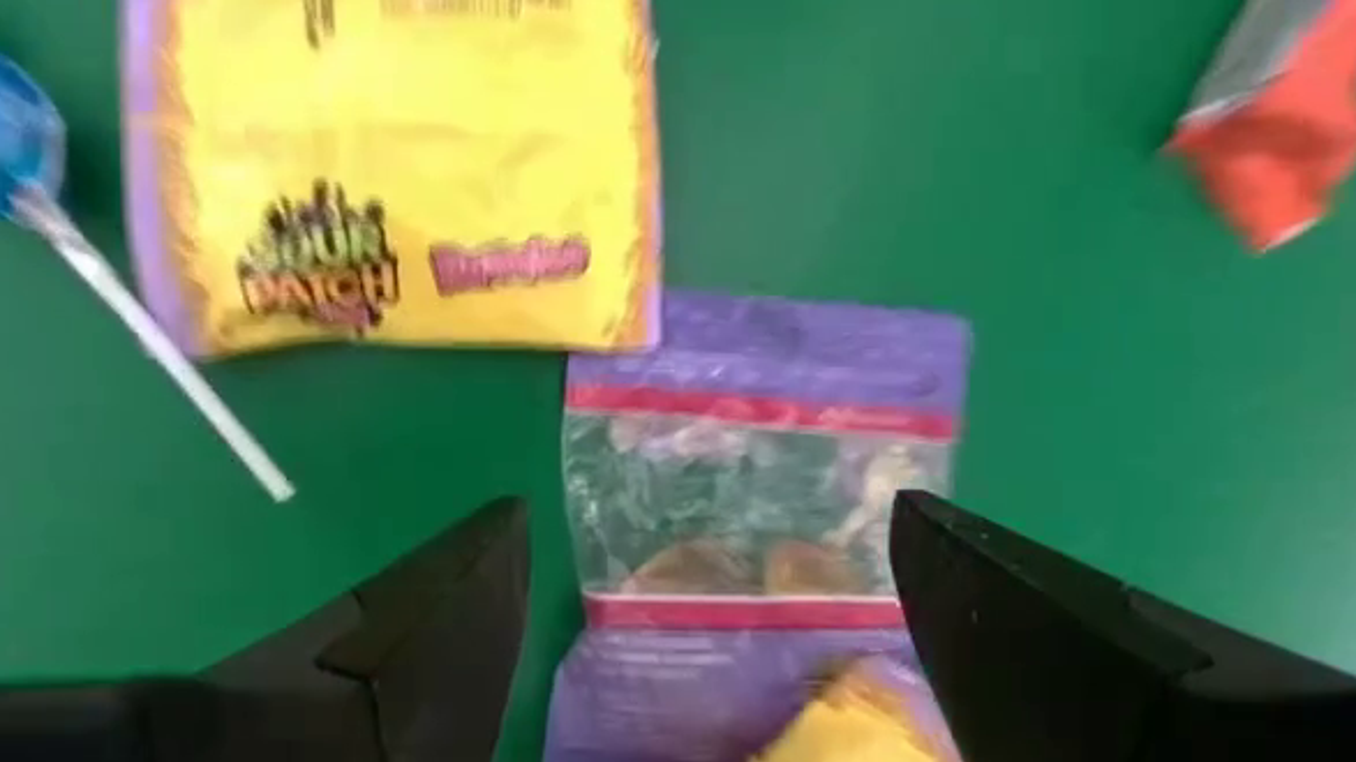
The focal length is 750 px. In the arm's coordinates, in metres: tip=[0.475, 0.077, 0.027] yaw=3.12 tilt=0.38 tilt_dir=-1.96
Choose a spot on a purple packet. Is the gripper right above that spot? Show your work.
Purple packet: pixel (758, 513)
Going straight down, the gripper lands at: (677, 521)
Offset right in the picture ≈ 0.015 m
Offset up in the picture ≈ 0.001 m
Picture right, in the arm's axes = (cos(yaw), sin(yaw)) = (cos(3.12), sin(3.12)) = (-1.000, 0.022)
Picture up, in the arm's axes = (-sin(yaw), cos(yaw)) = (-0.022, -1.000)
Move = offset right × picture right + offset up × picture up = 0.015 × (-1.000, 0.022) + 0.001 × (-0.022, -1.000) = (-0.015, -0.001) m
Goal = tip + move = (0.475, 0.077) + (-0.015, -0.001) = (0.460, 0.076) m
Distance to move = √((-0.015)² + (-0.001)²) = 0.015 m
Lined up (within 0.02 m)? 0.015 < 0.02, so yes
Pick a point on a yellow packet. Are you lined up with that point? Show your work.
Yellow packet: pixel (389, 174)
Going straight down, the gripper lands at: (677, 521)
Offset right in the picture ≈ -0.047 m
Offset up in the picture ≈ 0.056 m
Picture right, in the arm's axes = (cos(yaw), sin(yaw)) = (cos(3.12), sin(3.12)) = (-1.000, 0.022)
Picture up, in the arm's axes = (-sin(yaw), cos(yaw)) = (-0.022, -1.000)
Move = offset right × picture right + offset up × picture up = -0.047 × (-1.000, 0.022) + 0.056 × (-0.022, -1.000) = (0.046, -0.057) m
Goal = tip + move = (0.475, 0.077) + (0.046, -0.057) = (0.521, 0.020) m
Distance to move = √(0.046² + (-0.057)²) = 0.073 m
Lined up (within 0.02 m)? 0.073 ≥ 0.02, so no
